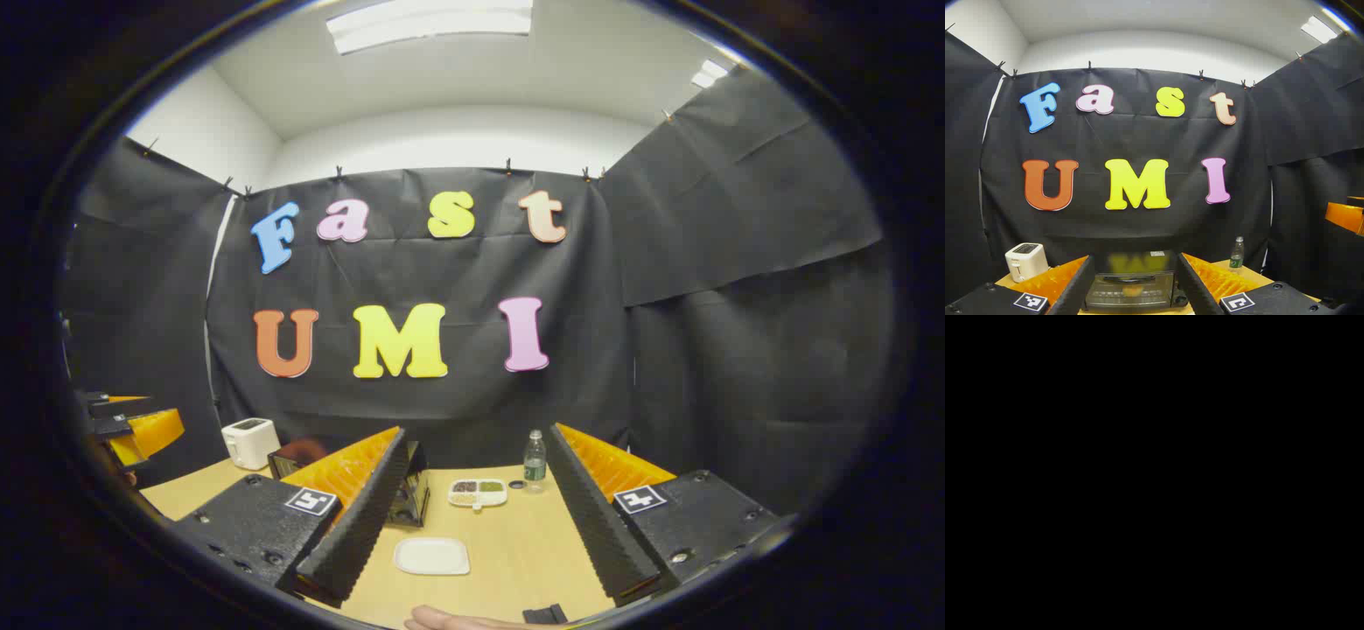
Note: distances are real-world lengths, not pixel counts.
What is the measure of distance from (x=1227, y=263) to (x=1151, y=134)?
2.883 feet

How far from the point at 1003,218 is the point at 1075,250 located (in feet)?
1.402

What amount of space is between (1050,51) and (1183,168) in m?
1.552

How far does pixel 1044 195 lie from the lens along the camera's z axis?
0.785m

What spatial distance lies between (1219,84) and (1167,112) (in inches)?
19.68

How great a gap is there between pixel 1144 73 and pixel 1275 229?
4.447 feet

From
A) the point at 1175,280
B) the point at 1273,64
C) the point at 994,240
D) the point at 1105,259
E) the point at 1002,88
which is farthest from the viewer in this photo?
the point at 1273,64

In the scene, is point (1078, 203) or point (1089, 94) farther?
point (1089, 94)

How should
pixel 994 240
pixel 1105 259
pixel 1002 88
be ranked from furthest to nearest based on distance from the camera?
1. pixel 1002 88
2. pixel 994 240
3. pixel 1105 259

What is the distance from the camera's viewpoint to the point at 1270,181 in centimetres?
100.4

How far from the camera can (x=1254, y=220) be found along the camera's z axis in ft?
3.114

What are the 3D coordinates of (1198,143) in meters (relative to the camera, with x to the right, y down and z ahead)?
(0.246, -0.090, 1.026)

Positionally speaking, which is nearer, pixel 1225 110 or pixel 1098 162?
pixel 1098 162

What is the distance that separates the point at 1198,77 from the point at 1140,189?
3.039 feet

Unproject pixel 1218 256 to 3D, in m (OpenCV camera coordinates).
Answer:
(0.385, 0.626, 0.883)

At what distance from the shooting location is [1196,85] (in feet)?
3.745

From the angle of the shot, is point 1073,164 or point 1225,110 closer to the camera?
point 1073,164

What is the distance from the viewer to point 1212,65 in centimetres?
135.0

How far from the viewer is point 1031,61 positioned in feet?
3.715

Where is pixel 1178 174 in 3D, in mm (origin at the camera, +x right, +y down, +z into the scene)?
(126, 97, 966)

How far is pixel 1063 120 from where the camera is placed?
3.059 feet

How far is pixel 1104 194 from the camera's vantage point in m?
0.873

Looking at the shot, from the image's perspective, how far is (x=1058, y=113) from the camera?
0.932 meters
